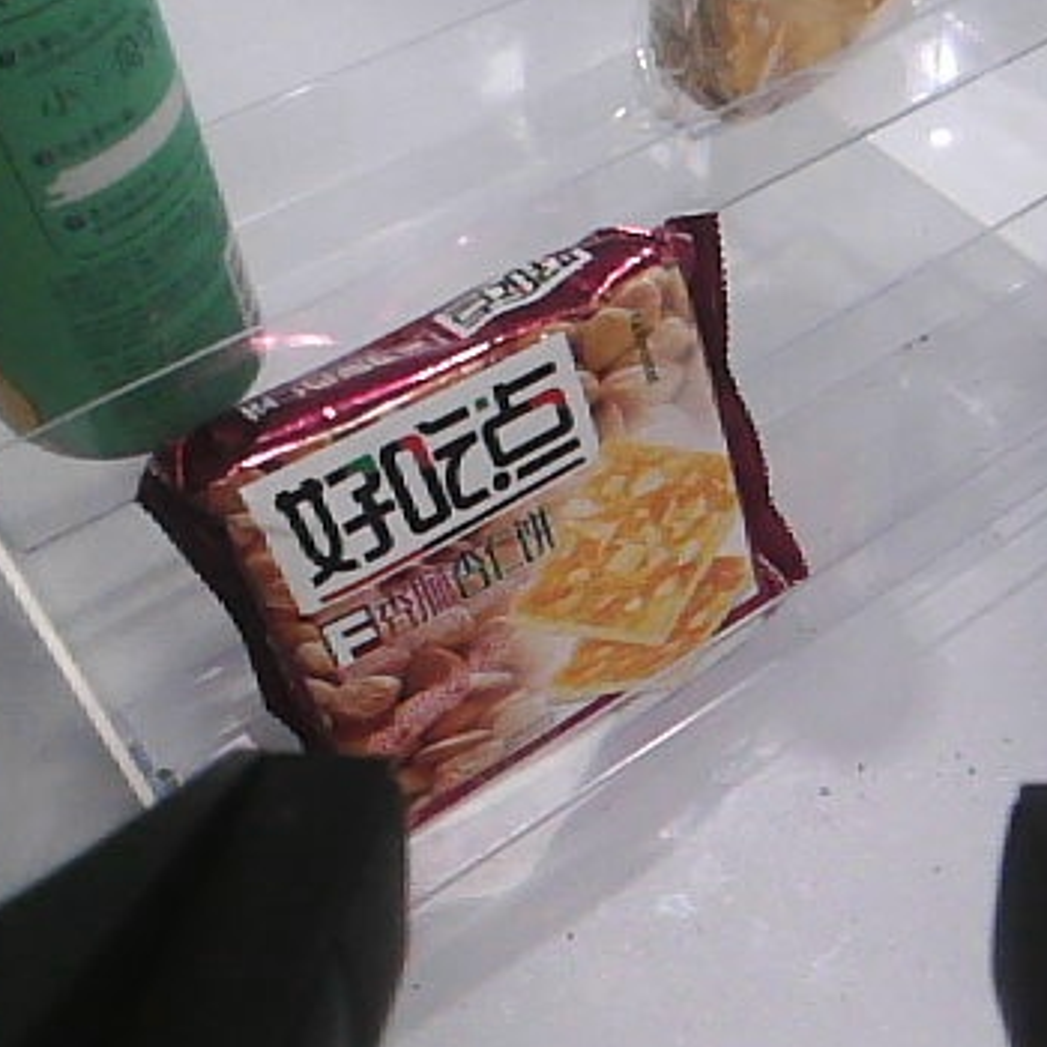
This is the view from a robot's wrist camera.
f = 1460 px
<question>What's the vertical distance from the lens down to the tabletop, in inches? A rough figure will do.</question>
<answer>14</answer>
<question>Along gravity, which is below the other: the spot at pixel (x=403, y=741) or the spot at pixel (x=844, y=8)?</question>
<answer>spot at pixel (x=403, y=741)</answer>
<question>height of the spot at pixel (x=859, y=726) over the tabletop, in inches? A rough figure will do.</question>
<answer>0</answer>
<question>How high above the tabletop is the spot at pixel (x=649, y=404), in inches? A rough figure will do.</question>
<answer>4</answer>
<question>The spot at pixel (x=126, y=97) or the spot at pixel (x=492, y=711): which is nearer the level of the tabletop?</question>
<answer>spot at pixel (x=492, y=711)</answer>
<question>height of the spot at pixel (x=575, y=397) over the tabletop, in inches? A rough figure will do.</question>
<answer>4</answer>
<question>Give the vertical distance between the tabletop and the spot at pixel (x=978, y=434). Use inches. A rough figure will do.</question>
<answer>0</answer>
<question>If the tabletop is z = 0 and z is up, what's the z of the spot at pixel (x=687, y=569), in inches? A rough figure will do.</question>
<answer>2</answer>
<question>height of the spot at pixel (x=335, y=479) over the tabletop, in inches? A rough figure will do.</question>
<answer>5</answer>
